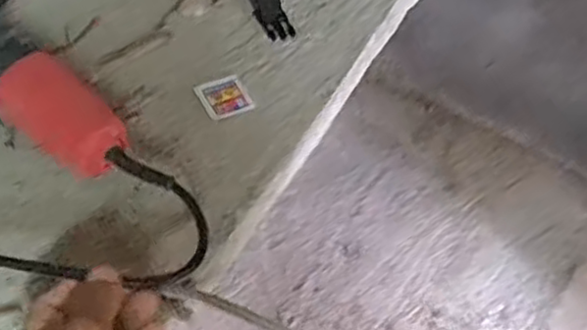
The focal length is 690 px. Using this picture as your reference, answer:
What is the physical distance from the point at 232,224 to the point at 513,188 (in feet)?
5.240

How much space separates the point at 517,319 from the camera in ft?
5.542

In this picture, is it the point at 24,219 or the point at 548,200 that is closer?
the point at 24,219

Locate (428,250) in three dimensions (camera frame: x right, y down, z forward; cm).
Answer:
(32.7, 21.1, 171.8)

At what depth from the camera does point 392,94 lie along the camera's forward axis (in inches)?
83.55

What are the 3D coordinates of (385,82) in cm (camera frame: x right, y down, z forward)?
(27.1, -24.6, 213.6)

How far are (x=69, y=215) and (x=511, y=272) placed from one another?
4.522ft

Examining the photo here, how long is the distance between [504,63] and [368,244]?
0.764m

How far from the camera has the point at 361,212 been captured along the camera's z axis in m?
1.750

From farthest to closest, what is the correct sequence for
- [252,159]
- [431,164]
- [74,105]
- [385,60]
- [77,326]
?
[385,60] > [431,164] > [252,159] > [74,105] > [77,326]

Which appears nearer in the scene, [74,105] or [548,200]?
[74,105]

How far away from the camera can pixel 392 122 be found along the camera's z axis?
6.459ft

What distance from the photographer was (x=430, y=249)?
1.720m

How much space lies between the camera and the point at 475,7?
2.013 meters

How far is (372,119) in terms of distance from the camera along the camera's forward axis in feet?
6.423

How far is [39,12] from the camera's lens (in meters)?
0.715

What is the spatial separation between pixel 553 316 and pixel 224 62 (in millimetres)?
1306

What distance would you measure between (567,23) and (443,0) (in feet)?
1.085

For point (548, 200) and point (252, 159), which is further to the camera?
point (548, 200)

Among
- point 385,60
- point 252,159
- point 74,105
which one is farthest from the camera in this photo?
point 385,60

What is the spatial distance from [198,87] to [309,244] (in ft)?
3.569

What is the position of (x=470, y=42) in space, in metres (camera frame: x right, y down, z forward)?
(0.503, -0.347, 2.077)

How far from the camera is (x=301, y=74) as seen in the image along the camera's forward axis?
70.4cm
